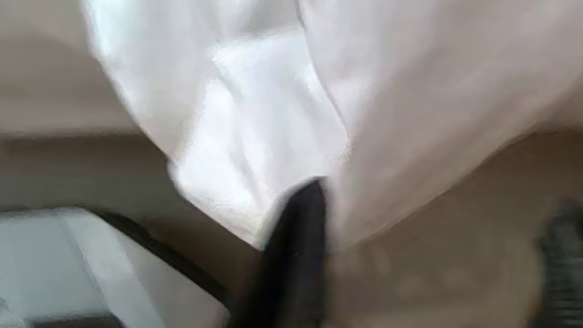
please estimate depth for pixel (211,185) Somewhere near 0.250 meters.
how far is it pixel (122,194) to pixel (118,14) Around 0.473 meters, point to point.
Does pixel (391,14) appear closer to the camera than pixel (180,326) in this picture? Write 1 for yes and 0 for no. 1
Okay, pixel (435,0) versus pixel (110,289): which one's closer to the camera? Pixel (435,0), I think.
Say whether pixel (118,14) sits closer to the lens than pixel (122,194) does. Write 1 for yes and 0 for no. 1
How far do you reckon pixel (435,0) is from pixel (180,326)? About 0.499 meters, straight-line.
